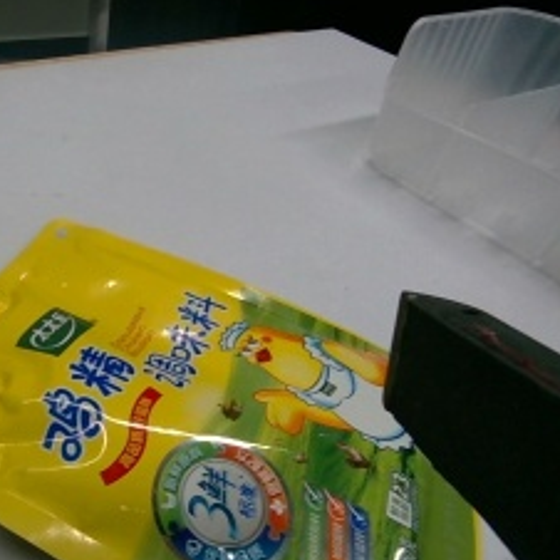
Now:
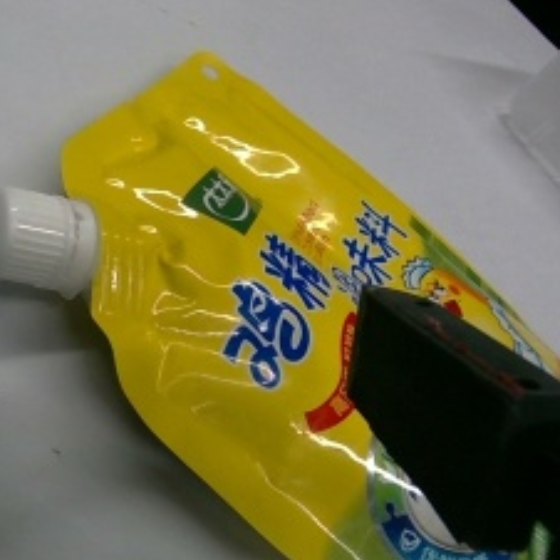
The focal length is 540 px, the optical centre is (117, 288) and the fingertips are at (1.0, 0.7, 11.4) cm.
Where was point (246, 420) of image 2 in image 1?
[59, 488]
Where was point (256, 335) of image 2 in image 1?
[64, 426]
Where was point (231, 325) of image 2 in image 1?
[45, 424]
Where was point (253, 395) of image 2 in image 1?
[63, 469]
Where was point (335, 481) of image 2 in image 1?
[130, 517]
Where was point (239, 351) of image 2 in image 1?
[53, 441]
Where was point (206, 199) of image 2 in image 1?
[33, 338]
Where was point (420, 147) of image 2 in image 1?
[275, 219]
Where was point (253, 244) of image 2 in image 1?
[65, 360]
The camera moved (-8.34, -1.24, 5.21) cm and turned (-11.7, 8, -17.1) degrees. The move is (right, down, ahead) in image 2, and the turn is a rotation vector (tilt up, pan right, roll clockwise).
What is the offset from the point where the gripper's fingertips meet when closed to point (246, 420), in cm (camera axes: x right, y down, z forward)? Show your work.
In image 1: (59, 488)
Lens distortion: small
With the camera's turn undone = (59, 488) rotated by (11.7, -8, 17.1) degrees = (-53, 339)
Disparity in x = -53 - 246 = -299 px
Pixels from centre = -53 - 117 = -170 px
Depth = (focal length * move right - pixels from centre * move ahead) / disparity = (540 * (-8.34) - (-170) * 5.21) / (-299) = (-4503.6 - (-885.7)) / (-299) = -3617.9 / (-299) = 12.1 cm
Right of the camera = (x - centre x) * depth / focal length = (246 - 117) * 12.1 / 540 = 2.9 cm
Down from the camera = (y - centre y) * depth / focal length = (420 - 288) * 12.1 / 540 = 3.0 cm
From the fingertips = (right, down, depth) - fingertips = (2.9, 3.0, 12.1) - (1.0, 0.7, 11.4) = (1.9, 2.3, 0.7) cm
Would closing now pinch that exact spot? no
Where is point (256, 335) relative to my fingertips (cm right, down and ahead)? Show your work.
In image 1: (64, 426)
Lens distortion: small
With the camera's turn undone = (64, 426) rotated by (11.7, -8, 17.1) degrees = (-33, 284)
Disparity in x = -33 - 256 = -289 px
Pixels from centre = -33 - 117 = -150 px
Depth = (focal length * move right - pixels from centre * move ahead) / disparity = (540 * (-8.34) - (-150) * 5.21) / (-289) = (-4503.6 - (-781.5)) / (-289) = -3722.1 / (-289) = 12.9 cm
Right of the camera = (x - centre x) * depth / focal length = (256 - 117) * 12.9 / 540 = 3.3 cm
Down from the camera = (y - centre y) * depth / focal length = (335 - 288) * 12.9 / 540 = 1.1 cm
From the fingertips = (right, down, depth) - fingertips = (3.3, 1.1, 12.9) - (1.0, 0.7, 11.4) = (2.3, 0.4, 1.5) cm
Would closing now pinch that exact spot? maybe
